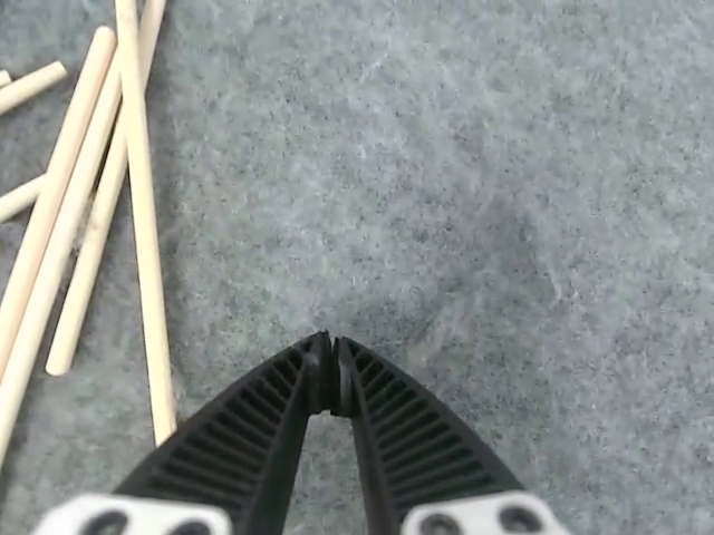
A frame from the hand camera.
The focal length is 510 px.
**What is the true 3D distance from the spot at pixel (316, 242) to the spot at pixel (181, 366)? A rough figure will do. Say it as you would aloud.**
Six centimetres.

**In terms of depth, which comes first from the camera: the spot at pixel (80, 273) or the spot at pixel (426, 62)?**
The spot at pixel (80, 273).

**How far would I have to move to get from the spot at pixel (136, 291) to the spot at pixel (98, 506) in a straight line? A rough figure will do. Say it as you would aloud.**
Eight centimetres.

